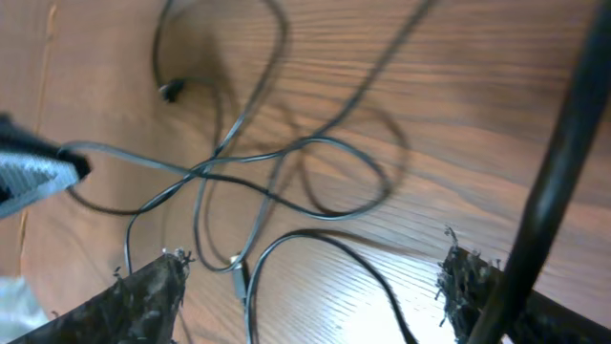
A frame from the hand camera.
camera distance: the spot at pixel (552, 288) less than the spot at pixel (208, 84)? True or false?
True.
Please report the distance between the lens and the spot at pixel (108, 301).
67 mm.
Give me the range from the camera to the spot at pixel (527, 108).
170 mm.
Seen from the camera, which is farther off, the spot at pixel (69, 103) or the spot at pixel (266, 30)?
The spot at pixel (69, 103).
